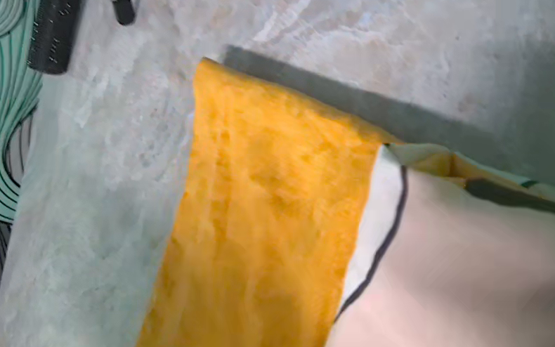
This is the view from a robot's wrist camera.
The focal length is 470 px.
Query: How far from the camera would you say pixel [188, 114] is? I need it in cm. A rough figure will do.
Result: That's 33 centimeters.
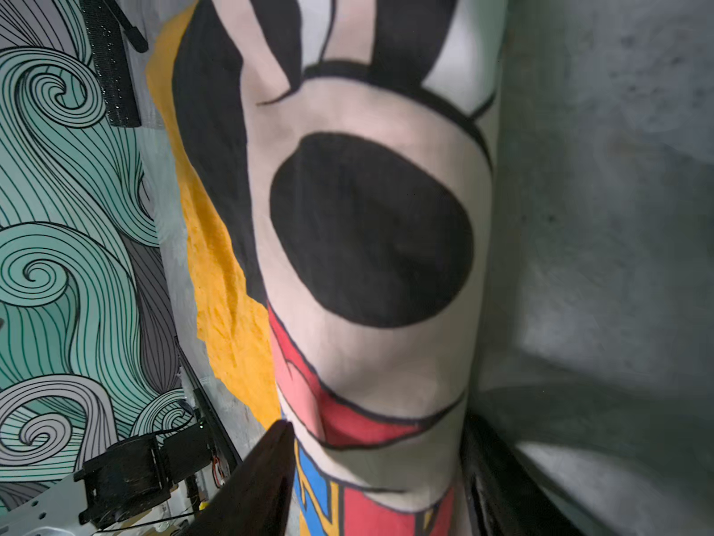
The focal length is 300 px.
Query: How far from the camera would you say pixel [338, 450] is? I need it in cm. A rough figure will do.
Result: That's 9 centimeters.
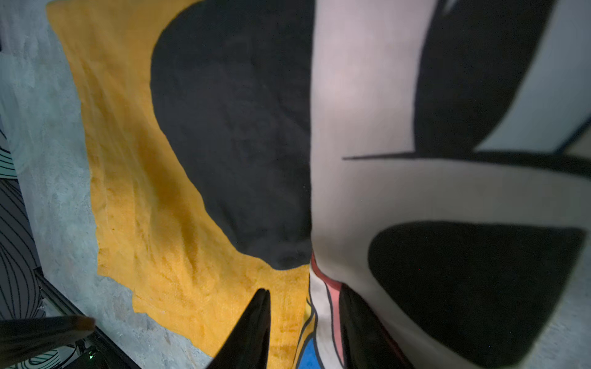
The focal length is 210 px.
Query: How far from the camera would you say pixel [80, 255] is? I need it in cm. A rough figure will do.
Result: That's 33 centimeters.
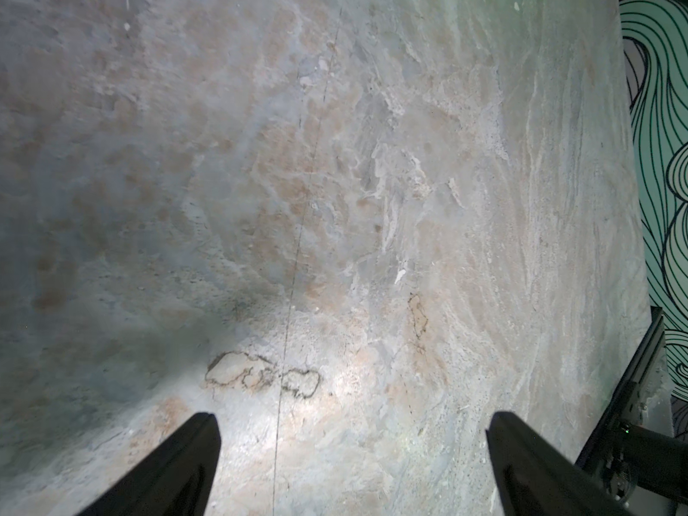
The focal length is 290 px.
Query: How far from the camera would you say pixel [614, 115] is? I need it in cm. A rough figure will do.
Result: That's 40 centimeters.
